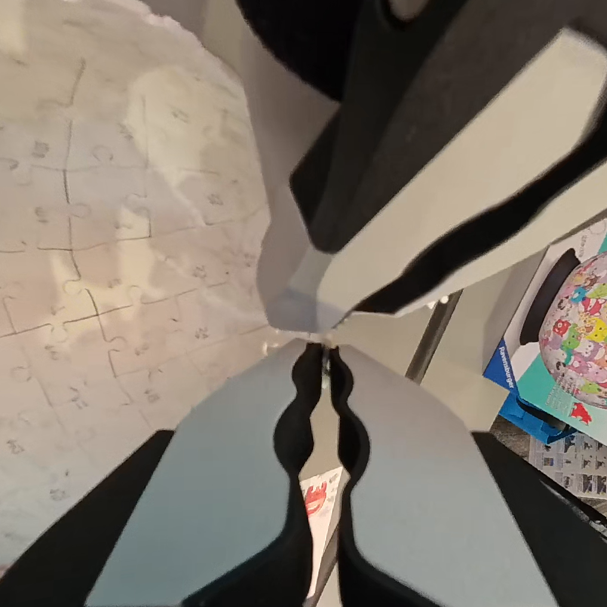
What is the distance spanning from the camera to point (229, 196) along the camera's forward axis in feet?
0.56

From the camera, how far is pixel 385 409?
0.317 feet

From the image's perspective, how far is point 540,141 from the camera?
6.9 cm

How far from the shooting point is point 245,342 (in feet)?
0.63

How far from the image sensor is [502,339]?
1.336 ft

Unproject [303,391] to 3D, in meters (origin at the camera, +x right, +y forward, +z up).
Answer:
(0.000, 0.106, -0.021)

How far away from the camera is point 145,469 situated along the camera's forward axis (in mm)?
82

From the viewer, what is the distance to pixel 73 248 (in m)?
0.18

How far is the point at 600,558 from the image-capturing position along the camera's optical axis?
63mm

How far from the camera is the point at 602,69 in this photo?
0.06 meters

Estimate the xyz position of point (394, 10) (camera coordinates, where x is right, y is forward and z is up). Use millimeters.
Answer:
(9, 53, 28)
